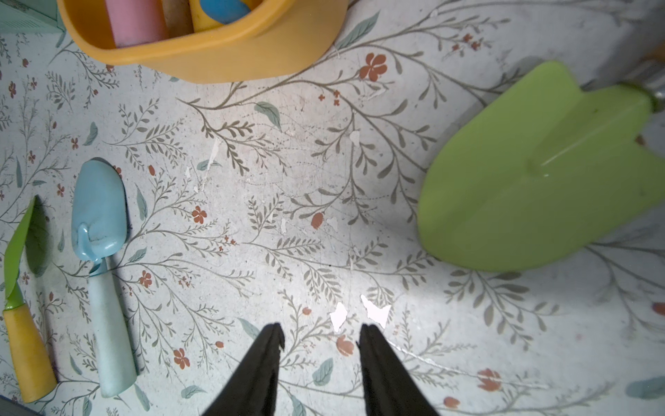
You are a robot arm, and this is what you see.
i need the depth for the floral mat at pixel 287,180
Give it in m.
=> 0.165 m.
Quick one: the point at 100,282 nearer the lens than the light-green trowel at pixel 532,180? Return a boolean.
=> False
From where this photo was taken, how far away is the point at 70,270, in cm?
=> 25.9 cm.
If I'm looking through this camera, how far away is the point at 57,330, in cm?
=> 27.5 cm.
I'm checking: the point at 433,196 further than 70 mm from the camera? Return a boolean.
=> True
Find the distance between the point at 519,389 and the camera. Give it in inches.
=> 5.0 in.
